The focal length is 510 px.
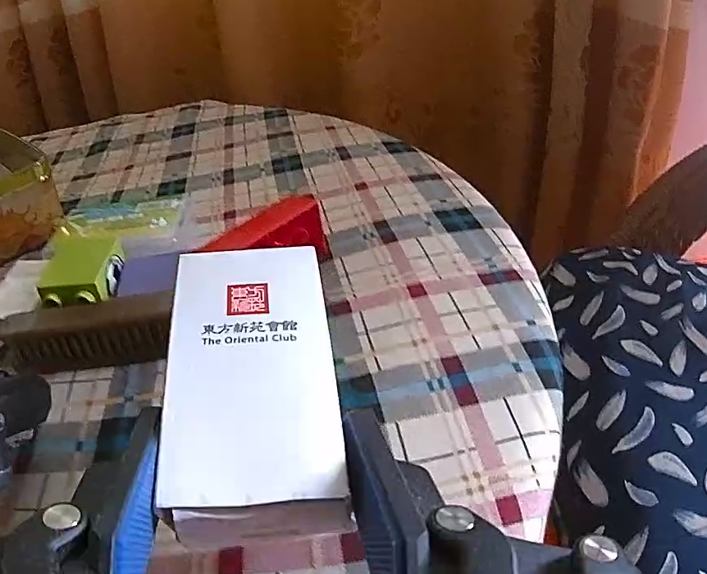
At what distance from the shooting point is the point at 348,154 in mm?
348

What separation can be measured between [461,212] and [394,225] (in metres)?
0.040

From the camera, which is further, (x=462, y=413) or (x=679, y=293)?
(x=679, y=293)

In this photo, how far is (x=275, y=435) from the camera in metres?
0.104

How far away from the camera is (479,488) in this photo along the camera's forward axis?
14.4 cm

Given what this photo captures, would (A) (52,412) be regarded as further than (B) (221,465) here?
Yes

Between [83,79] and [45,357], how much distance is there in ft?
1.786

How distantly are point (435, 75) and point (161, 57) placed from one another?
333 millimetres

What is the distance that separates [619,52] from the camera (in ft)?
1.255

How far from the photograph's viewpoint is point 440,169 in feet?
1.078

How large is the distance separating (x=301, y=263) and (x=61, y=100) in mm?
669

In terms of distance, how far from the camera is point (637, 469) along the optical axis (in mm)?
227

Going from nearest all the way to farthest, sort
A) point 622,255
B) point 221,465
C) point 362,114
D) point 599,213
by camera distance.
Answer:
point 221,465 → point 622,255 → point 599,213 → point 362,114

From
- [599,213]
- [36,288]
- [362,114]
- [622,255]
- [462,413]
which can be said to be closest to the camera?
[462,413]

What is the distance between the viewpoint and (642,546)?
195 mm

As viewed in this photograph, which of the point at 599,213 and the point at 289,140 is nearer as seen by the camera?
the point at 289,140

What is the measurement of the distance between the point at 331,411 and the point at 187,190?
261 millimetres

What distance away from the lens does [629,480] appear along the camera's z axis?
226 millimetres

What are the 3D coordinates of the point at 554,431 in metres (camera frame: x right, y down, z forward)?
(0.072, 0.049, 0.162)

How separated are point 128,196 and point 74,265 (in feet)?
0.452

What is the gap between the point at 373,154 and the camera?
0.345 m

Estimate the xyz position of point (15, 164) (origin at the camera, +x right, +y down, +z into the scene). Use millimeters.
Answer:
(-270, -103, 335)

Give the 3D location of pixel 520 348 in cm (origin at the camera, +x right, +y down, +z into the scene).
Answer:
(6.7, 2.4, 19.3)
